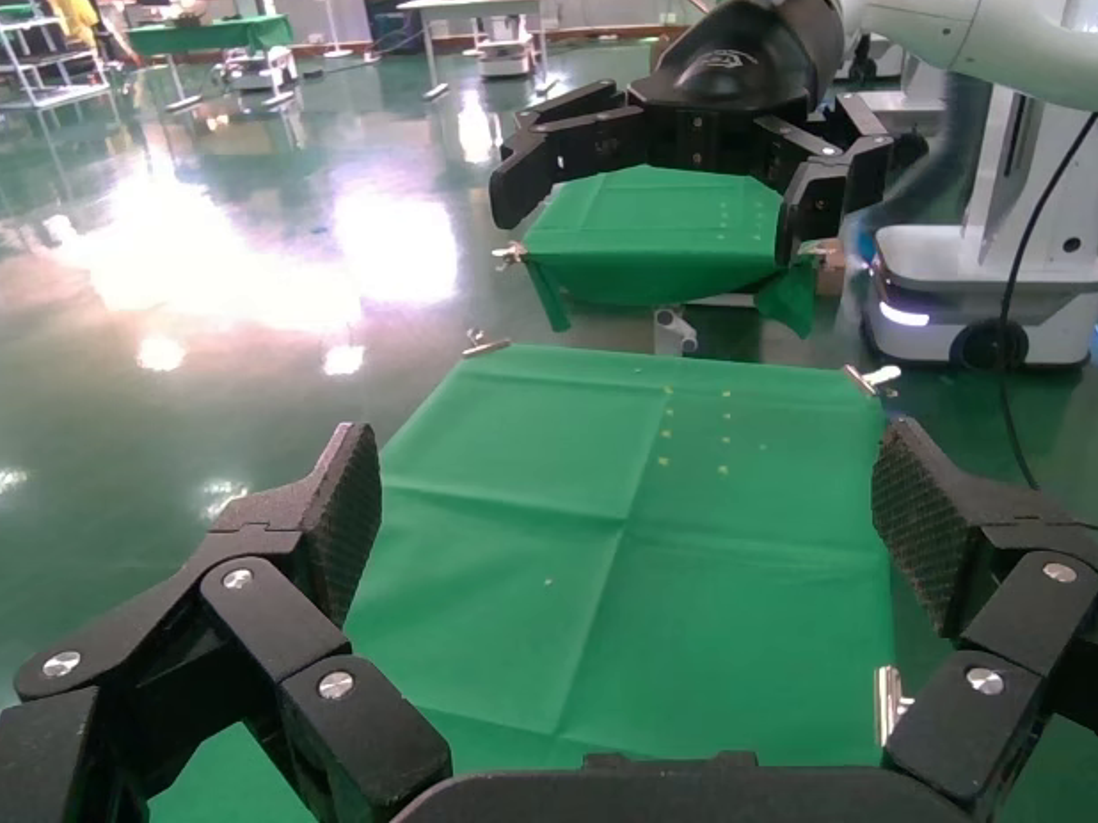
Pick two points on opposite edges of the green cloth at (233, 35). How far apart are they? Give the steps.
Actual size ~ 119.6 cm
Opposite edges: (133, 45), (290, 30)
Size in pixels = sqrt((290 - 133)**2 + (45 - 30)**2) = 158 px
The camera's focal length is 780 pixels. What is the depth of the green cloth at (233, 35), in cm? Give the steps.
Distance from the camera = focal length * actual size / size in pixels = 780 * 119.6 / 158 = 590.4 cm
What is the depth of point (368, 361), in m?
2.523
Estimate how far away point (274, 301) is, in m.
2.914
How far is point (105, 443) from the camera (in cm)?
218.3
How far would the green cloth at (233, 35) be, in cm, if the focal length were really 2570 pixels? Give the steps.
Distance from the camera = focal length * actual size / size in pixels = 2570 * 119.6 / 158 = 1945.4 cm
